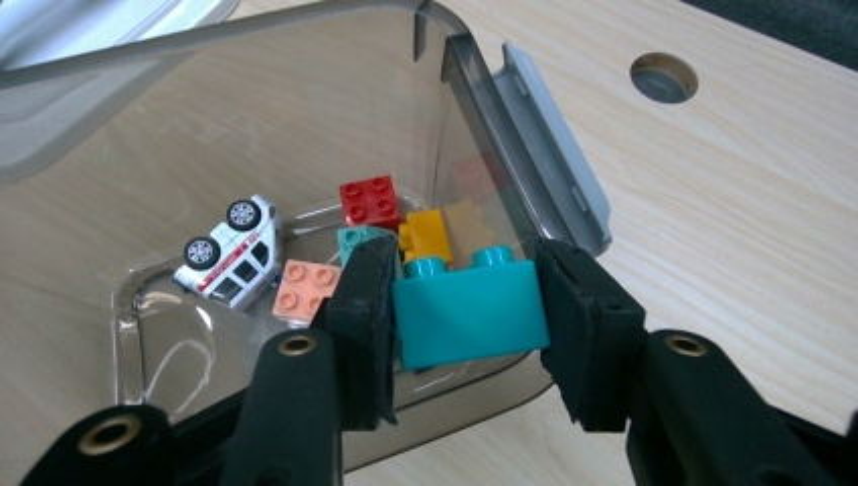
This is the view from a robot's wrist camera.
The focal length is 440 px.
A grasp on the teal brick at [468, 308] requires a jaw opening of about 1.8 centimeters.
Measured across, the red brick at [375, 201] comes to 3.3 centimeters.
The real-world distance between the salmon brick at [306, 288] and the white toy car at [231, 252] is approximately 4.2 centimeters.
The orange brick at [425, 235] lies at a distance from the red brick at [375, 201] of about 4.1 centimeters.
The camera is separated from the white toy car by 22.5 centimeters.
